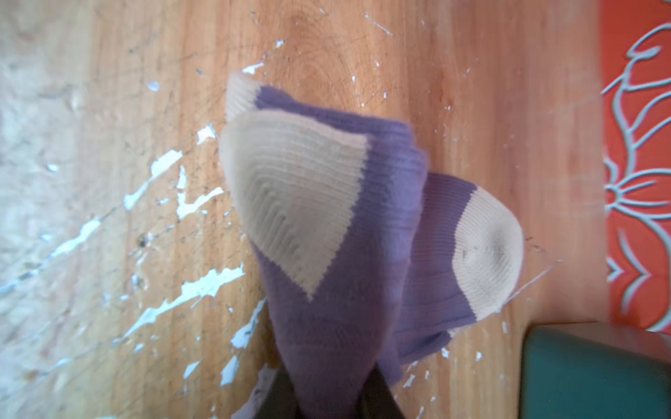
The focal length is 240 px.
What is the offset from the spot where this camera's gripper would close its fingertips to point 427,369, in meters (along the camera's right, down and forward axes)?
(0.064, 0.047, 0.052)

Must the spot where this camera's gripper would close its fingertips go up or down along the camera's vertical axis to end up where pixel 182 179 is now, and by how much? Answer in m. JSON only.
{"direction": "up", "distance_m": 0.058}

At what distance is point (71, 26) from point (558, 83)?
42.8cm

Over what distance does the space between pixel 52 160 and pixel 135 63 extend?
0.04 metres

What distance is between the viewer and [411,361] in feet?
0.44

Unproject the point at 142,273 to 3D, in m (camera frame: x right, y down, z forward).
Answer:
(-0.060, 0.022, 0.076)

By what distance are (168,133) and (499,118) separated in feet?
0.80

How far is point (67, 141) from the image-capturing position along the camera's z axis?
0.07 metres

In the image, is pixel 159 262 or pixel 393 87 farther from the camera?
pixel 393 87

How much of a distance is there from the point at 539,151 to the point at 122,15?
1.112ft

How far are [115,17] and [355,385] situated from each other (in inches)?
4.98

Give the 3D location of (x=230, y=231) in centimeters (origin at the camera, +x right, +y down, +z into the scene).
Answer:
(-3.7, 1.0, 9.0)

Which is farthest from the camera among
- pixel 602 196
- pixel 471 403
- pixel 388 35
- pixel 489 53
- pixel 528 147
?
pixel 602 196

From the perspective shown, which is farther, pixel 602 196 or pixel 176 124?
pixel 602 196

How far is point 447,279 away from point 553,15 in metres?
0.36

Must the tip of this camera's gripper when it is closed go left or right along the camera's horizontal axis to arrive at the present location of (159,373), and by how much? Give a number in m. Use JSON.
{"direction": "left", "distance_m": 0.054}

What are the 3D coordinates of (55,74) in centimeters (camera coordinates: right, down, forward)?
(-7.8, -3.5, 6.7)

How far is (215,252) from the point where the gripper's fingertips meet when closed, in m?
0.05

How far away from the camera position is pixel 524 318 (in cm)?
21.9

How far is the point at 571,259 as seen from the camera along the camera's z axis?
293mm

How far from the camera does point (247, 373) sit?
9.2 cm

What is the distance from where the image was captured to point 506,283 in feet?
0.47

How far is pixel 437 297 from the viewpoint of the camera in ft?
0.45

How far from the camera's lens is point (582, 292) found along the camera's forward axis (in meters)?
0.31

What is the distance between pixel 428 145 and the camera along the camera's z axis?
15.4 centimetres

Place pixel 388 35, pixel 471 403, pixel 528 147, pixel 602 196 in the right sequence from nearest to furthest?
pixel 388 35 → pixel 471 403 → pixel 528 147 → pixel 602 196

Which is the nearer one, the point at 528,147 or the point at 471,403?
the point at 471,403
